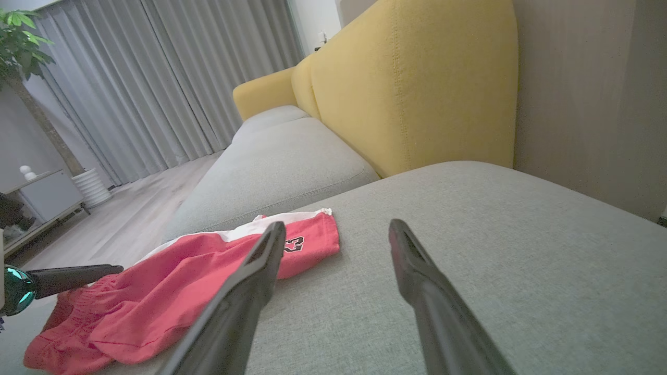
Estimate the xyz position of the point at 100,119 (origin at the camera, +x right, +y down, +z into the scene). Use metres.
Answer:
(-2.848, -1.090, 3.028)

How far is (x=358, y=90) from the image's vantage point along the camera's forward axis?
2.298 ft

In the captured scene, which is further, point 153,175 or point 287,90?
point 153,175

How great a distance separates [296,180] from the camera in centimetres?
63.1

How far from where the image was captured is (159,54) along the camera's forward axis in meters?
2.91

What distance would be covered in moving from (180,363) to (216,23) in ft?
12.55

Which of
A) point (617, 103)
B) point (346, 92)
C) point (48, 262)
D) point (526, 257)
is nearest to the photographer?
point (526, 257)

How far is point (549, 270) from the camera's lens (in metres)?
0.21

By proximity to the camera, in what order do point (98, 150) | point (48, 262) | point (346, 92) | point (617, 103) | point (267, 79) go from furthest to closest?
point (98, 150) → point (267, 79) → point (48, 262) → point (346, 92) → point (617, 103)

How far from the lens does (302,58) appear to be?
127.52 inches

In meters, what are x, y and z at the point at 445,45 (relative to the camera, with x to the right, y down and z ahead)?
(0.217, -0.317, 0.490)

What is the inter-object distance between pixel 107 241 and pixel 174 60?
238.0 centimetres

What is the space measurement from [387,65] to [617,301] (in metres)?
0.51

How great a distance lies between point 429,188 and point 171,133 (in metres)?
3.78

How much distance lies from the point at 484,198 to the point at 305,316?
0.26 meters

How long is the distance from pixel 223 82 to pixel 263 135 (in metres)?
2.47

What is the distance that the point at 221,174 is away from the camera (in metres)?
0.82

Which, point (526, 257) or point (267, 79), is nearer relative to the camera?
point (526, 257)

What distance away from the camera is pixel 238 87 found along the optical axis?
8.586ft

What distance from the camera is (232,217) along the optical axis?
592mm

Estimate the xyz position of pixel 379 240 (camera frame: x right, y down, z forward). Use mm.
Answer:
(52, 37, 299)

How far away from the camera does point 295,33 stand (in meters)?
3.12

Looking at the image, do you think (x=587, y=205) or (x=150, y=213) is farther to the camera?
(x=150, y=213)
